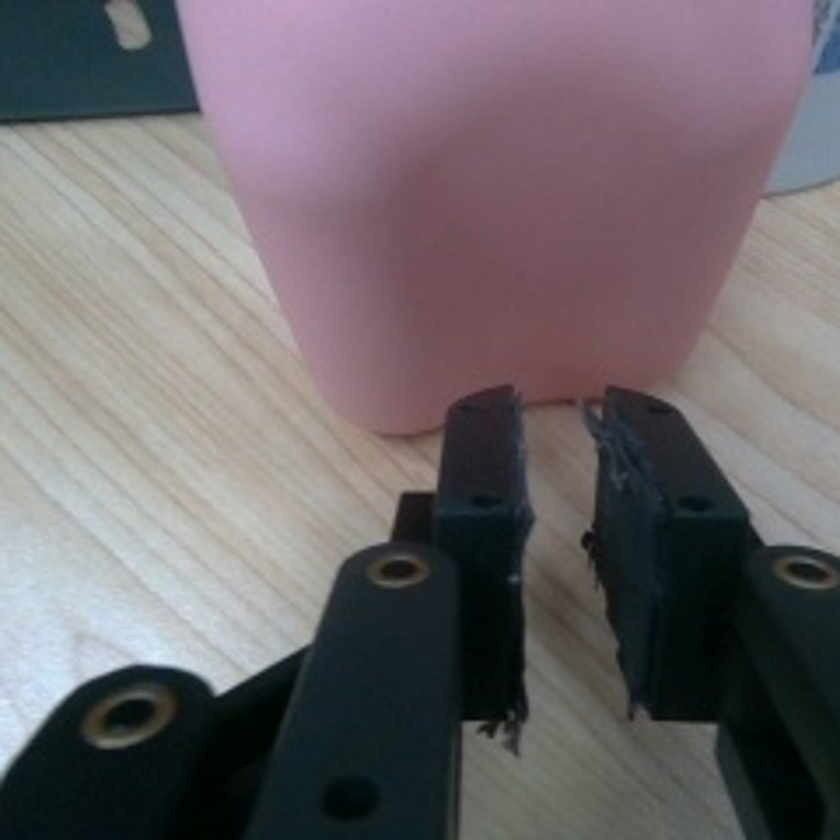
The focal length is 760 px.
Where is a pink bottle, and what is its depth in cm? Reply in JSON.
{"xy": [495, 155], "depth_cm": 8.1}
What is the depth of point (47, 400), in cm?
14.0
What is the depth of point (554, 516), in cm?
12.6
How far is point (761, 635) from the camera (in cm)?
6.7
